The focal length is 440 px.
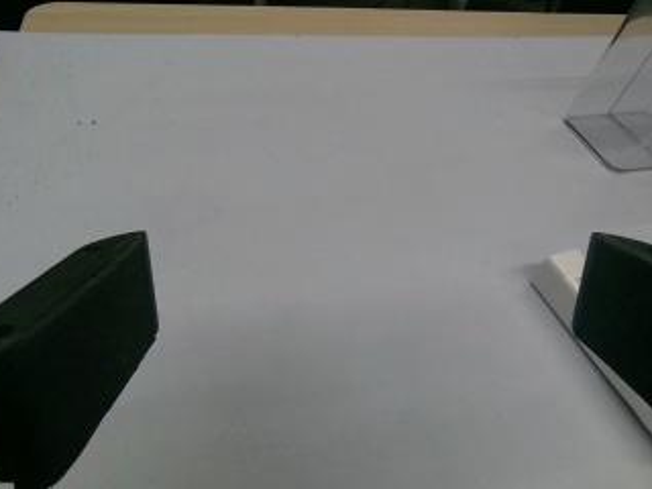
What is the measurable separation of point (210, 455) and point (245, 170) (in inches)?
5.72

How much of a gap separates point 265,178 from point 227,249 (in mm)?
52

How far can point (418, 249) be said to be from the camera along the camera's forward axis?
0.721 ft

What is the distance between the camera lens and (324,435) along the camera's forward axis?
0.525 feet

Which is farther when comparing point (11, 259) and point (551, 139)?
point (551, 139)

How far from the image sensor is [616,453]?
166mm

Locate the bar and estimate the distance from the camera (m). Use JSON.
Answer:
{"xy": [563, 278], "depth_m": 0.193}

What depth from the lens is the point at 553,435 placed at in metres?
0.168

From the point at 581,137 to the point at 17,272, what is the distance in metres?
0.336

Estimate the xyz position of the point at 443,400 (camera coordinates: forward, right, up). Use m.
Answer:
(0.172, 0.046, -0.061)

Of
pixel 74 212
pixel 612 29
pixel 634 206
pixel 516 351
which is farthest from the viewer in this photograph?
pixel 612 29

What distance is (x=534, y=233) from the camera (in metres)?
0.235

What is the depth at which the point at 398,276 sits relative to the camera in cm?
20.8

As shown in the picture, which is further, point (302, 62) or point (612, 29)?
point (612, 29)

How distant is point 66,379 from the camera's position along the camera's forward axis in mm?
64

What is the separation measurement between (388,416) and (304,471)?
0.120ft

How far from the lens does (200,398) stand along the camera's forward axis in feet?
0.536

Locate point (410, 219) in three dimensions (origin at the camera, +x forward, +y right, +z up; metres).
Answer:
(0.232, 0.045, 0.013)
